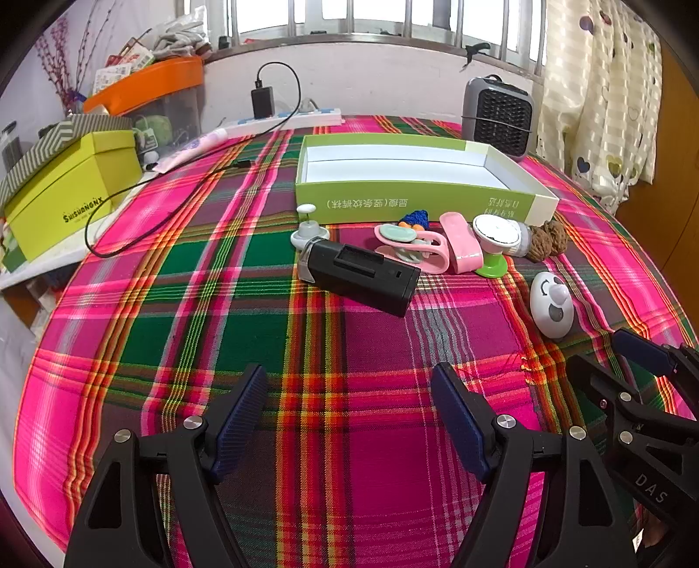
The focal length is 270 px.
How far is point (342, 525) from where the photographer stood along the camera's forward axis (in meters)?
0.075

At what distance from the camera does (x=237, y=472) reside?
0.088m

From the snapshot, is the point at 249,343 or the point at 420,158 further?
the point at 420,158

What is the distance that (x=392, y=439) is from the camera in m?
0.100

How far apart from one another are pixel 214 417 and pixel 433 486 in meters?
0.087

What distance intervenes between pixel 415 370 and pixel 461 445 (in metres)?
0.049

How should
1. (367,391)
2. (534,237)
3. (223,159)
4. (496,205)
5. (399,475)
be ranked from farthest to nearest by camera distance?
(223,159) > (496,205) > (534,237) > (367,391) > (399,475)

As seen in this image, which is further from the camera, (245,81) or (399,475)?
(245,81)

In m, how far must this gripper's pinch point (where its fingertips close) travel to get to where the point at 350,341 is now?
0.013

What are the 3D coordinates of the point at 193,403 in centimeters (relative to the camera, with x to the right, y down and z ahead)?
(-7.6, 5.2, 10.8)

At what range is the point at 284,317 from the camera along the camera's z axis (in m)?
0.143

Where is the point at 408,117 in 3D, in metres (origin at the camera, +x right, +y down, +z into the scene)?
(0.150, -0.459, 0.564)

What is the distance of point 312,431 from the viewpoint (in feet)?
0.337

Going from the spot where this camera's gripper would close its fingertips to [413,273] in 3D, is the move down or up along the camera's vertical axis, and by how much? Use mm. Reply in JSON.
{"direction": "up", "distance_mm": 47}

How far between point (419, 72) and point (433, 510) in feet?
2.504

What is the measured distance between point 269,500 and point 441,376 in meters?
0.087

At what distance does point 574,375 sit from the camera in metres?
0.107

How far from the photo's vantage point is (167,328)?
0.136 m

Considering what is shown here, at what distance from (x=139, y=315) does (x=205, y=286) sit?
56 millimetres

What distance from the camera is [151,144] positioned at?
0.377 metres

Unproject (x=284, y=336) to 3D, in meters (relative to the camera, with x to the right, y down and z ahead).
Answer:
(-0.033, 0.020, 0.135)

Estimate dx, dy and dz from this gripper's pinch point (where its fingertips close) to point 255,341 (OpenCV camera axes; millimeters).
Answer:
(-49, -12, 2)

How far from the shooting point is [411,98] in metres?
0.528

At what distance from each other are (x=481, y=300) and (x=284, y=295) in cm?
11.9

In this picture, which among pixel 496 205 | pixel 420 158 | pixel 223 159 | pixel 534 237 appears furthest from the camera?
pixel 223 159

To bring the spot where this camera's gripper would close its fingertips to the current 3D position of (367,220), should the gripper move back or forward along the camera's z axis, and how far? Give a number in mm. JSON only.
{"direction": "forward", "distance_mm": 66}

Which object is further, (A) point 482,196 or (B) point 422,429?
(A) point 482,196
